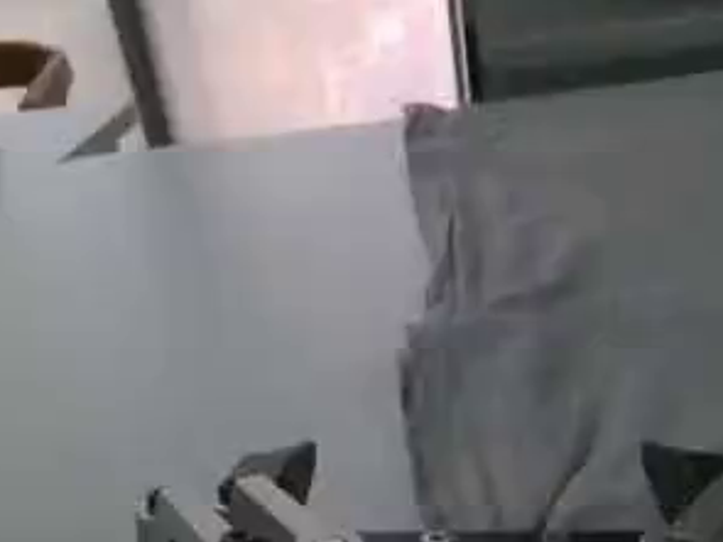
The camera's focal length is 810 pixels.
depth of the point at [486, 209]: 44 cm
depth of the point at [540, 170]: 48 cm
depth of the point at [368, 64]: 175 cm
depth of the point at [498, 28]: 122 cm
depth of the point at [13, 30]: 185 cm
depth of the point at [361, 96]: 179 cm
the point at [13, 30] distance from the point at [361, 96]: 79 cm
the point at [300, 226] camera distance: 47 cm
